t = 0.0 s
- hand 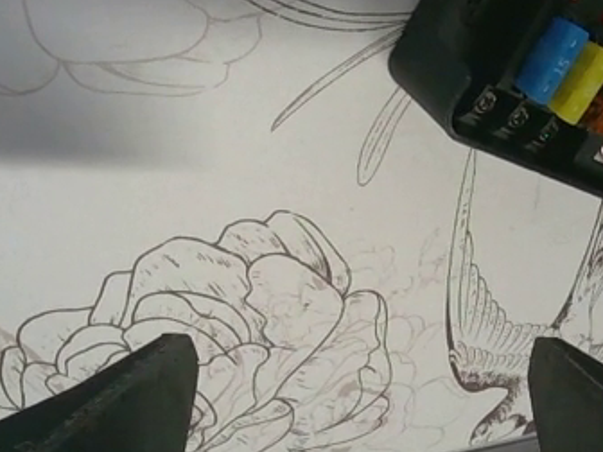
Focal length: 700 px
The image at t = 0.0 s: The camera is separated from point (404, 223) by 22 centimetres.
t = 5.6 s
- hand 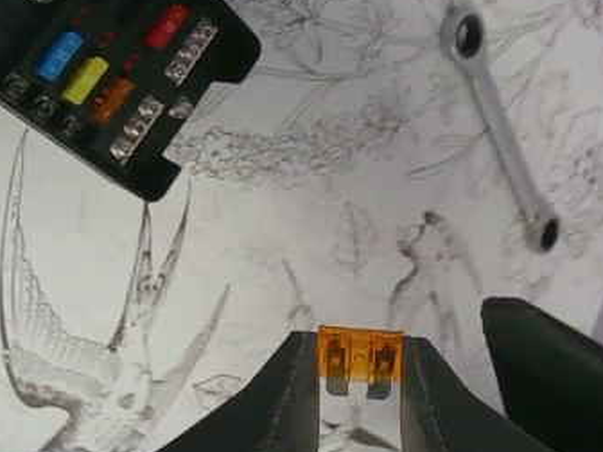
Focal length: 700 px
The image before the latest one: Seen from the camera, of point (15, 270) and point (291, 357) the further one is point (291, 357).
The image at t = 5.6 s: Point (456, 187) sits 48 centimetres from the camera.
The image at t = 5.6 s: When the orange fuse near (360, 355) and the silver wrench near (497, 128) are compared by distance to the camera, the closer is the orange fuse.
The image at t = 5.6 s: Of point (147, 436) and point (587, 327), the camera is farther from point (587, 327).
